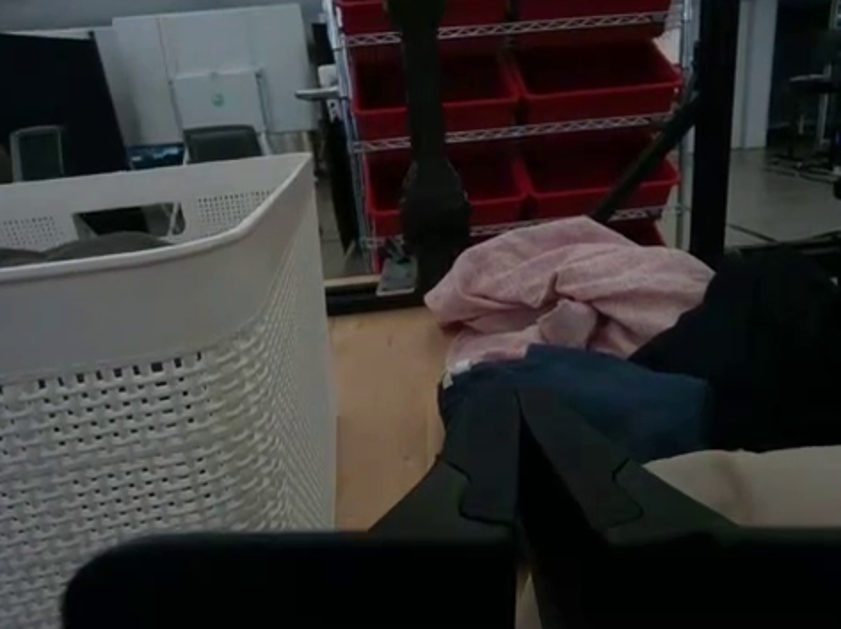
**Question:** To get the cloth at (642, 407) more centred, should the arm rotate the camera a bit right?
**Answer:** Yes

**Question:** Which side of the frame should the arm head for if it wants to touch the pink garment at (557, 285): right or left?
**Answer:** Right

